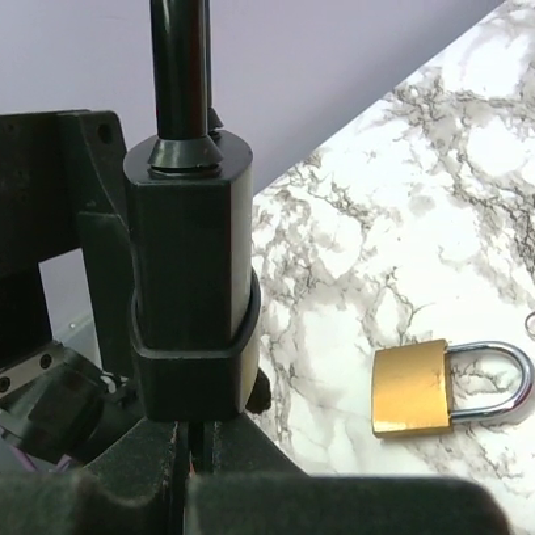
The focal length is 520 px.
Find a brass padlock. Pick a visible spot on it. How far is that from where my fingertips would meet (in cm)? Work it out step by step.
Where the fingertips would meet: at (203, 385), depth ≈ 14.9 cm
Brass padlock: at (412, 376), depth ≈ 34.6 cm
Forward = object depth − fingertip depth = 34.6 − 14.9 = 19.7 cm
Right of the fingertips ≈ 13.2 cm
Down from the fingertips ≈ 2.0 cm
Distance = √(forward² + right² + down²) = √(19.7² + 13.2² + 2.0²) = 23.8 cm
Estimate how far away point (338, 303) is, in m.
0.451
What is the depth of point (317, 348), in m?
0.436
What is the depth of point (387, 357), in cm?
36.7
